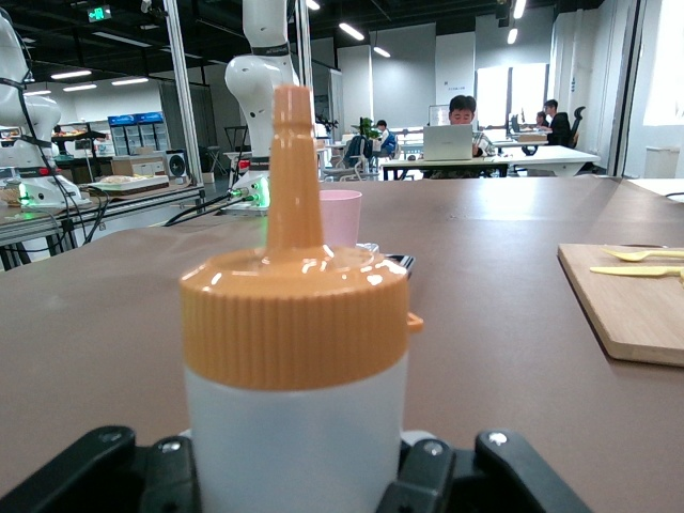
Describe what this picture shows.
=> A squeeze bottle with an orange cap stands close to the camera between black gripper fingers over a brown table, with a pink cup, a wooden board with yellow utensils, white robot arms and people at desks beyond.
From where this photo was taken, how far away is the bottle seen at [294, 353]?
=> It's roughly 7.9 centimeters from the lens.
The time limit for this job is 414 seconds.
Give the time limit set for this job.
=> 414 seconds
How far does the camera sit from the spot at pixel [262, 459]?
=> About 8.4 centimeters.
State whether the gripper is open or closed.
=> The gripper's fingers are apart, with the bottle between them.
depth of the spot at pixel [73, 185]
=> 156.9 centimeters or so.
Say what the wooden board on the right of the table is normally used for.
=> Cutting or serving food
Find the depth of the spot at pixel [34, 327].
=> 47.3 centimeters from the camera.
